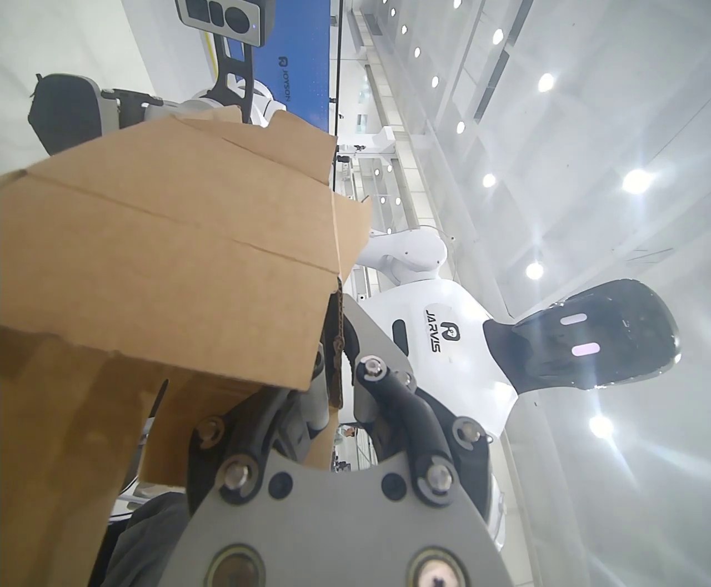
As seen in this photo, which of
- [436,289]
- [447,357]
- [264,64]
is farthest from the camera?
[264,64]

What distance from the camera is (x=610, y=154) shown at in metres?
2.902

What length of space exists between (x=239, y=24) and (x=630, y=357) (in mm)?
612

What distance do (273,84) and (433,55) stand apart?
4.359 metres

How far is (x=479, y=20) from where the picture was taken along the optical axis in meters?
3.999

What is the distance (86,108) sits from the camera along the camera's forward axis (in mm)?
161

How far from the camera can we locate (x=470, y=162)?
188.97 inches

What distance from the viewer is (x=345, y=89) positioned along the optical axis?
229.23 inches

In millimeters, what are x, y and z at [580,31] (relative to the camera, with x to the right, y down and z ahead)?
(3048, -3374, 2871)

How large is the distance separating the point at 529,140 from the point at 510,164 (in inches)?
16.13

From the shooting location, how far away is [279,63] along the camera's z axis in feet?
7.877

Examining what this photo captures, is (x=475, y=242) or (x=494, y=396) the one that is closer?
(x=494, y=396)

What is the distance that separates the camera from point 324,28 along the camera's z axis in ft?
7.167

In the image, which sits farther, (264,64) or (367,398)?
(264,64)

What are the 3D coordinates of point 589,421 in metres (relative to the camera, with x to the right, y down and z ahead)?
(3.083, 1.514, 3.068)

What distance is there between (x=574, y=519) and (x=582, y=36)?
6.209 meters

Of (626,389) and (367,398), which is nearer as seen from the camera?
(367,398)

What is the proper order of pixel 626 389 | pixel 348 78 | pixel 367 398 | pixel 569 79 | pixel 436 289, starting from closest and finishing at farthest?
pixel 367 398
pixel 436 289
pixel 626 389
pixel 569 79
pixel 348 78

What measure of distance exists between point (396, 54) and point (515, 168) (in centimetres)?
444.5

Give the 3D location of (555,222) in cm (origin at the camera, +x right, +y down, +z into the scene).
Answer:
(305.7, -107.5, 362.8)

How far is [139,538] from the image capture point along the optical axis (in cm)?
36.9

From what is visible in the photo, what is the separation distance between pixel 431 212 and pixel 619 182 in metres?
2.956

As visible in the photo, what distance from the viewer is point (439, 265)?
22.55 inches
